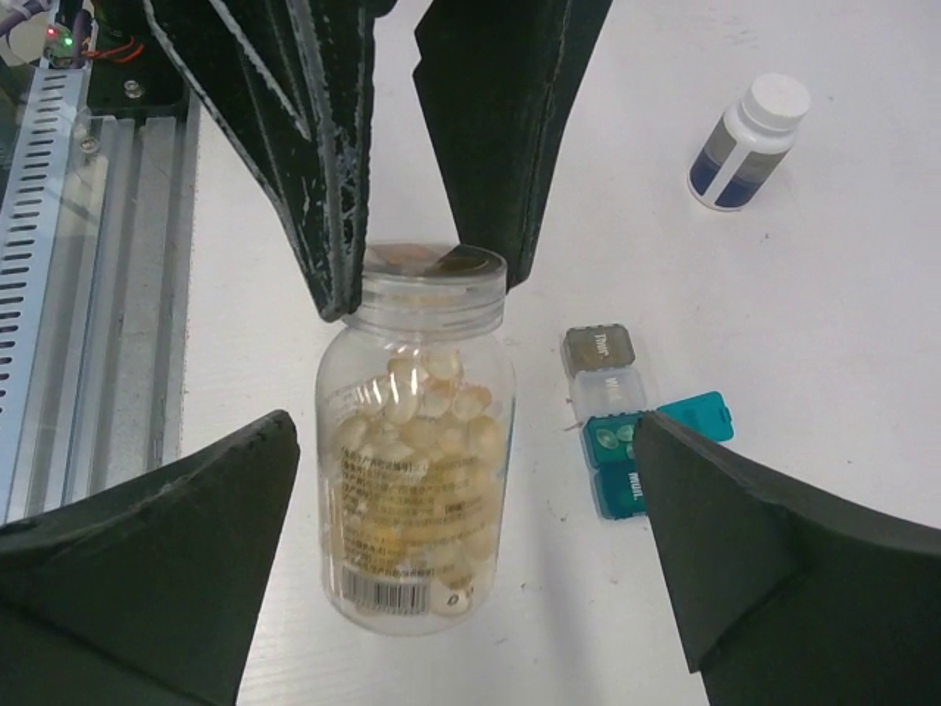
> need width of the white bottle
approx. 2.0 in
